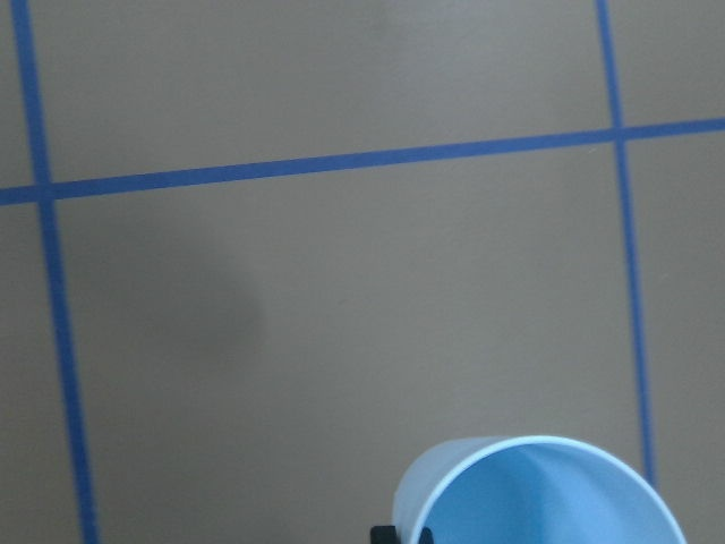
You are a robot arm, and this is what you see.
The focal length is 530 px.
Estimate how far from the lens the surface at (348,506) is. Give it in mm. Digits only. 364
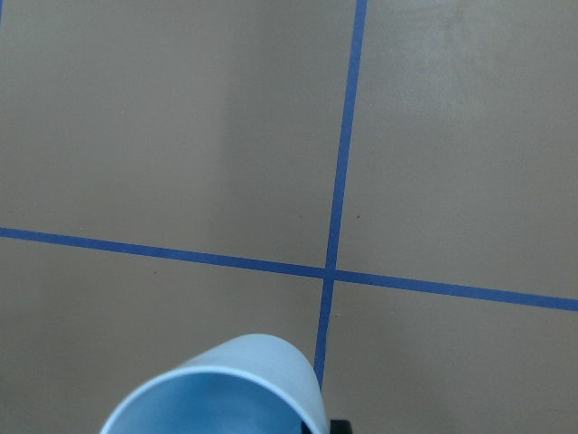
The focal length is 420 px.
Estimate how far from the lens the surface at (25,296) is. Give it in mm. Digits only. 450
